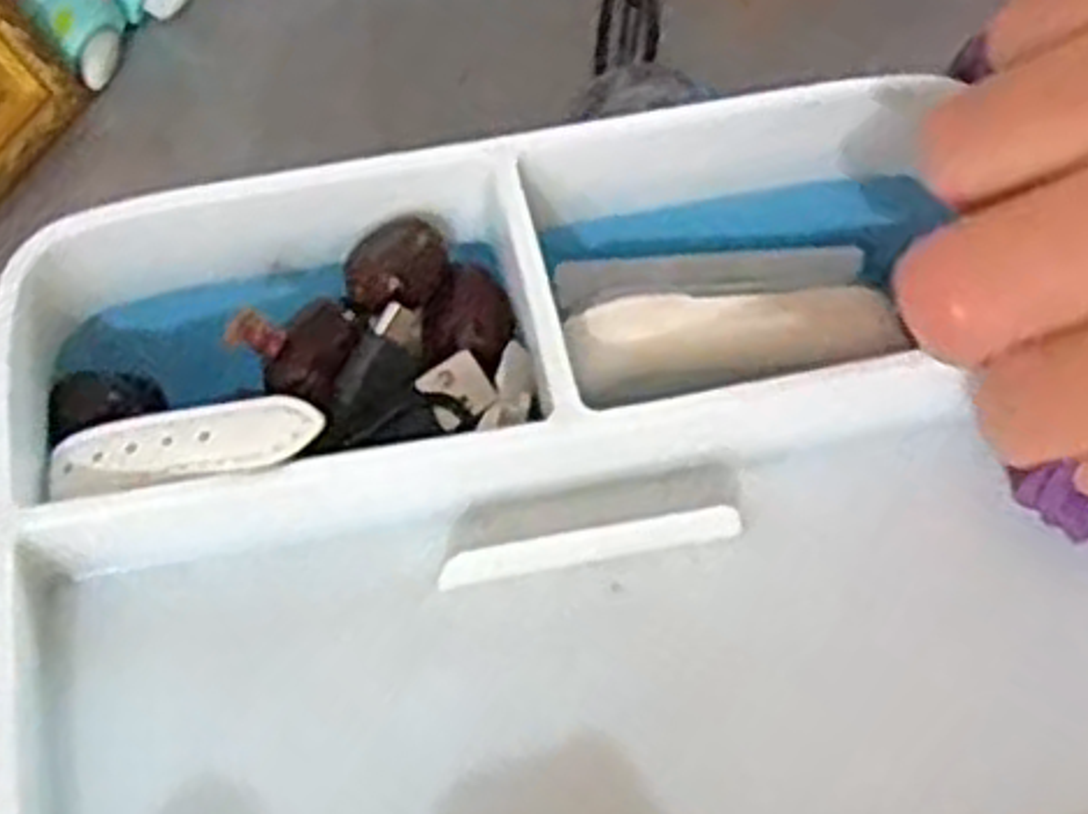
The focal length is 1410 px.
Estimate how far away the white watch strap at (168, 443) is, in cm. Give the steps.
Opposite edges: (48, 466), (325, 423)
Physical size ≈ 4.9 cm
Size in pixels = √((325 − 48)² + (466 − 423)²) = 280 px
Depth = focal length × physical size ÷ size in pixels = 1410 × 4.9 ÷ 280 = 24.7 cm
